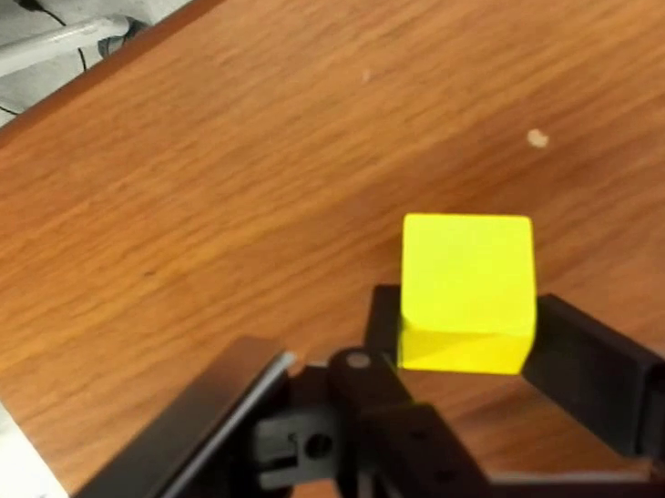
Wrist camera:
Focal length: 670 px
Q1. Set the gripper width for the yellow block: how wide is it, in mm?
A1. It's about 29 millimetres across.

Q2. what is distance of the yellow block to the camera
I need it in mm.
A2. Roughly 149 millimetres from the viewpoint.

